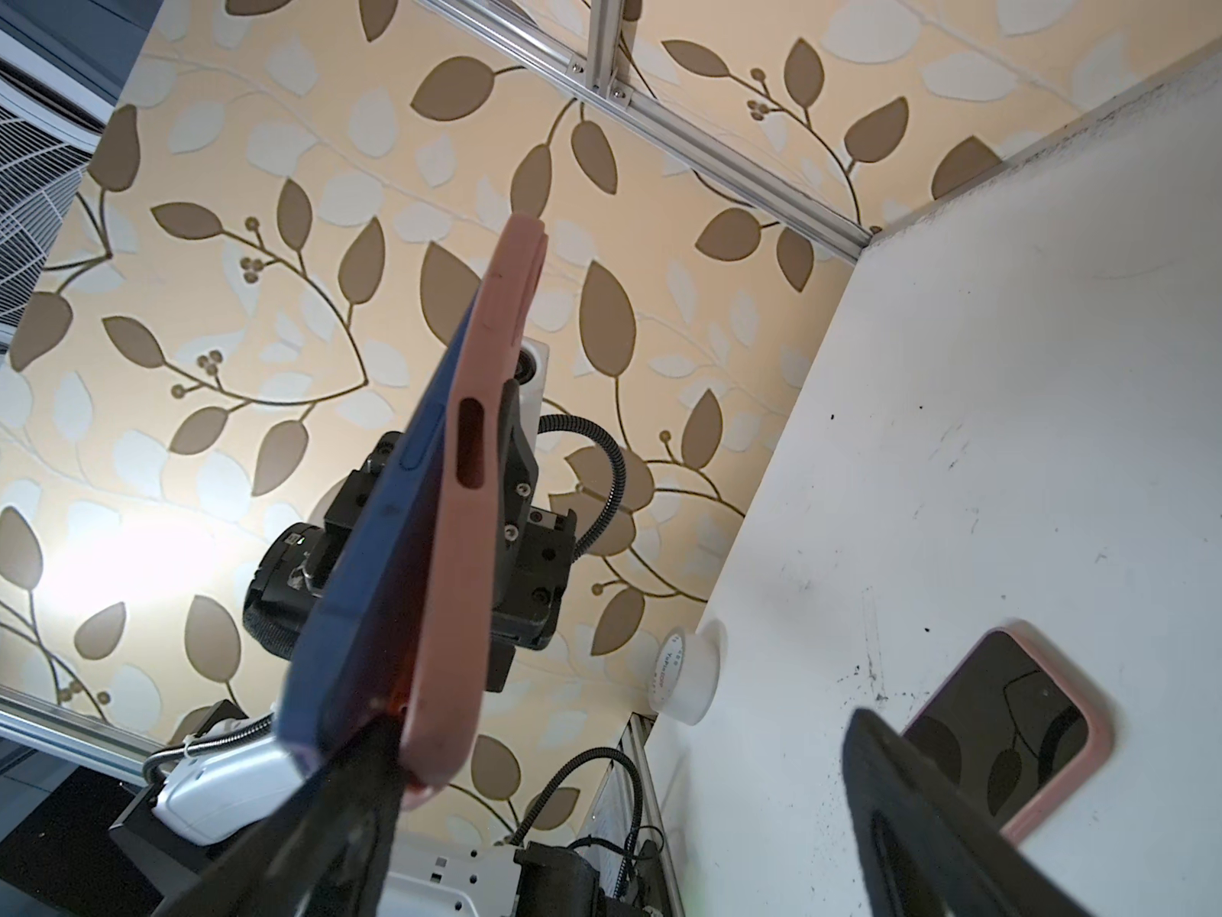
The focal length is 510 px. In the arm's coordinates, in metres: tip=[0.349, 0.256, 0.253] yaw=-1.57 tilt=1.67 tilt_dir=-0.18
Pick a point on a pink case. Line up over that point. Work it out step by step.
Pink case: at (460, 555)
Where the gripper would land: below the image
Offset right in the image ≈ 0.017 m
Offset up in the image ≈ 0.002 m
Image right, in the arm's axes = (cos(yaw), sin(yaw)) = (cos(-1.57), sin(-1.57)) = (0.001, -1.000)
Image up, in the arm's axes = (-sin(yaw), cos(yaw)) = (1.000, 0.001)
Move = offset right * image right + offset up * image up = 0.017 * (0.001, -1.000) + 0.002 * (1.000, 0.001) = (0.002, -0.017) m
Target = tip + move = (0.349, 0.256) + (0.002, -0.017) = (0.351, 0.239) m
Distance to move = sqrt(0.002^2 + (-0.017)^2) = 0.017 m
Lined up before the move (within 0.02 m)? 0.017 < 0.02, so yes
